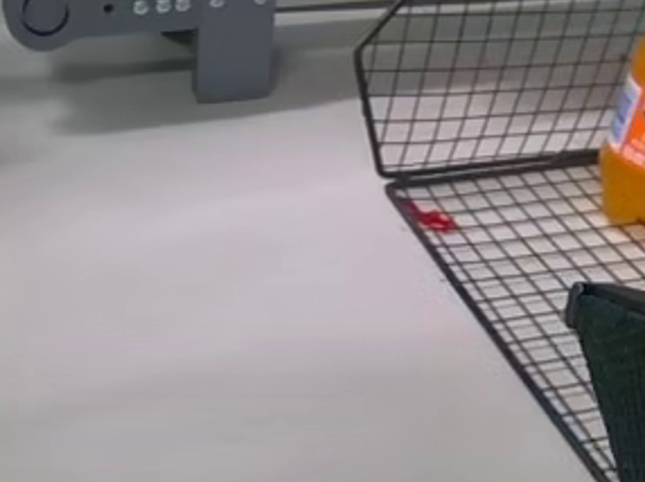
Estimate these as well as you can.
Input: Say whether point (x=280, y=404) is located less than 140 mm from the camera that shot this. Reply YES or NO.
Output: NO
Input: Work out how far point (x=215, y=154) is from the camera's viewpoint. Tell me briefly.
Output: Roughly 449 mm.
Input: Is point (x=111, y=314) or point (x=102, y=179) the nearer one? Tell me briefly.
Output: Point (x=111, y=314), it seems.
